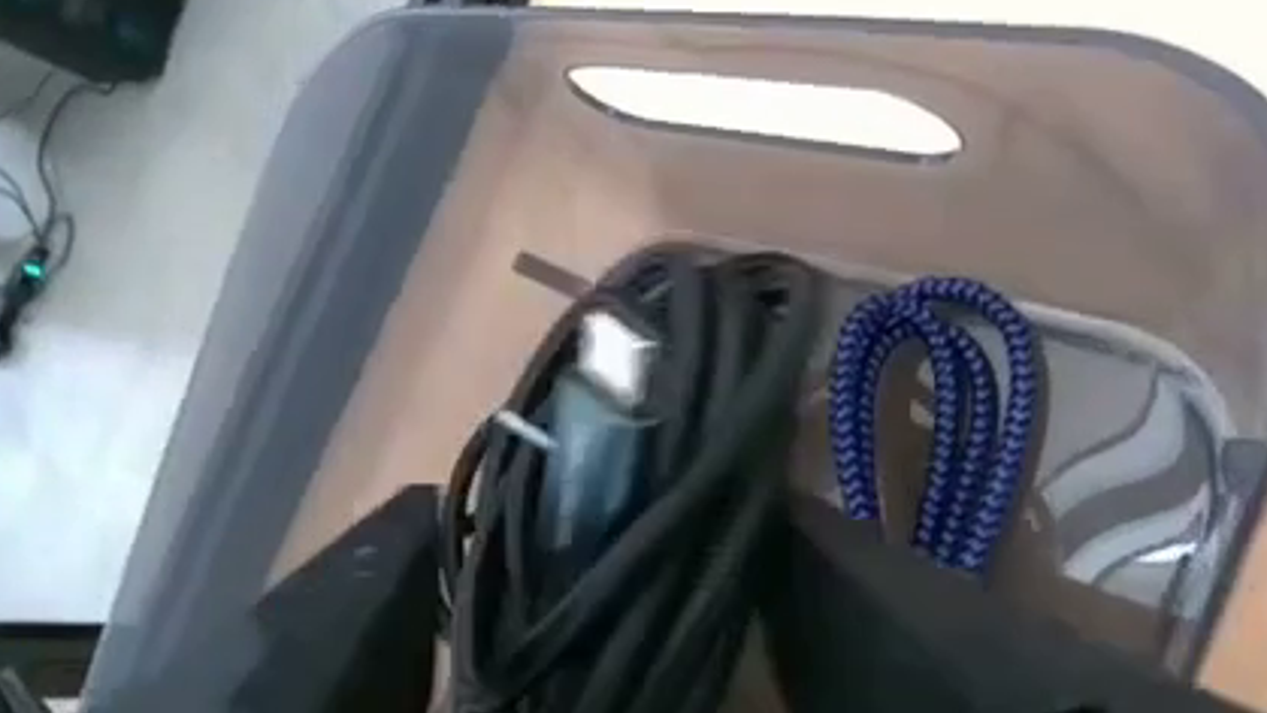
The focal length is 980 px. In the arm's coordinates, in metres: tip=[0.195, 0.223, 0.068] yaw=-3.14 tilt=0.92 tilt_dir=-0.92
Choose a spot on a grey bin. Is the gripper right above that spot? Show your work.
Grey bin: pixel (1226, 152)
Spot straight below the gripper: (597, 541)
Error right in the picture ≈ 0.066 m
Error up in the picture ≈ 0.065 m
Picture right, in the arm's axes = (cos(yaw), sin(yaw)) = (cos(-3.14), sin(-3.14)) = (-1.000, -0.002)
Picture up, in the arm's axes = (-sin(yaw), cos(yaw)) = (0.002, -1.000)
Move = error right · picture right + error up · picture up = 0.066 · (-1.000, -0.002) + 0.065 · (0.002, -1.000) = (-0.066, -0.065) m
Goal = tip + move = (0.195, 0.223) + (-0.066, -0.065) = (0.129, 0.158) m
Distance to move = √((-0.066)² + (-0.065)²) = 0.093 m
Lined up (within 0.02 m)? 0.093 ≥ 0.02, so no
